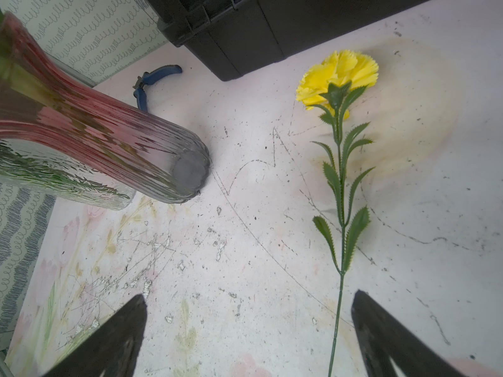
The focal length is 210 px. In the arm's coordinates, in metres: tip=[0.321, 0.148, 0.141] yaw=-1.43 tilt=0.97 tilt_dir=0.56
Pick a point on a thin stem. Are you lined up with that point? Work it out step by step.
Thin stem: at (336, 330)
Spot straight below the gripper: (316, 291)
Gap right in the image ≈ 0.013 m
Gap up in the image ≈ -0.027 m
Image right, in the arm's axes = (cos(yaw), sin(yaw)) = (cos(-1.43), sin(-1.43)) = (0.140, -0.990)
Image up, in the arm's axes = (-sin(yaw), cos(yaw)) = (0.990, 0.140)
Move = gap right · image right + gap up · image up = 0.013 · (0.140, -0.990) + (-0.027) · (0.990, 0.140) = (-0.025, -0.017) m
Target = tip + move = (0.321, 0.148) + (-0.025, -0.017) = (0.296, 0.131) m
Length of the move = √((-0.025)² + (-0.017)²) = 0.030 m
Lined up (within 0.02 m)? 0.030 ≥ 0.02, so no
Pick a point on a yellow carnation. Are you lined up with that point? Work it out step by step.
Yellow carnation: at (347, 66)
Spot straight below the gripper: (316, 291)
Gap right in the image ≈ 0.060 m
Gap up in the image ≈ 0.172 m
Image right, in the arm's axes = (cos(yaw), sin(yaw)) = (cos(-1.43), sin(-1.43)) = (0.140, -0.990)
Image up, in the arm's axes = (-sin(yaw), cos(yaw)) = (0.990, 0.140)
Move = gap right · image right + gap up · image up = 0.060 · (0.140, -0.990) + 0.172 · (0.990, 0.140) = (0.179, -0.035) m
Target = tip + move = (0.321, 0.148) + (0.179, -0.035) = (0.500, 0.113) m
Length of the move = √(0.179² + (-0.035)²) = 0.182 m
Lined up (within 0.02 m)? 0.182 ≥ 0.02, so no
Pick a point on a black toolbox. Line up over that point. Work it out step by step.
Black toolbox: at (240, 35)
Spot straight below the gripper: (316, 291)
Gap right in the image ≈ -0.043 m
Gap up in the image ≈ 0.261 m
Image right, in the arm's axes = (cos(yaw), sin(yaw)) = (cos(-1.43), sin(-1.43)) = (0.140, -0.990)
Image up, in the arm's axes = (-sin(yaw), cos(yaw)) = (0.990, 0.140)
Move = gap right · image right + gap up · image up = -0.043 · (0.140, -0.990) + 0.261 · (0.990, 0.140) = (0.252, 0.079) m
Target = tip + move = (0.321, 0.148) + (0.252, 0.079) = (0.573, 0.227) m
Length of the move = √(0.252² + 0.079²) = 0.264 m
Lined up before the move (within 0.02 m)? 0.264 ≥ 0.02, so no
